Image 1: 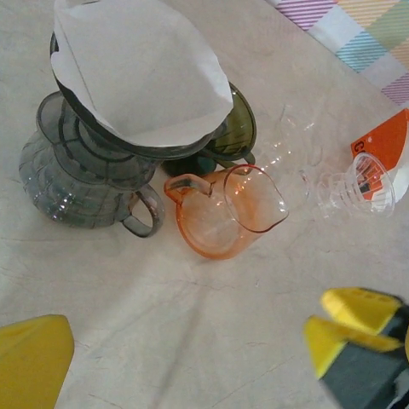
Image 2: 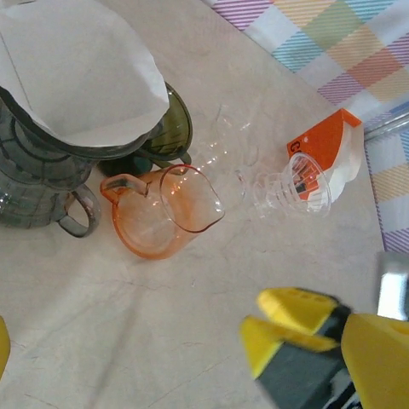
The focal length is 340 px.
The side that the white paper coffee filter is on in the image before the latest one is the left.
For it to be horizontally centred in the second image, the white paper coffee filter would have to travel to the right.
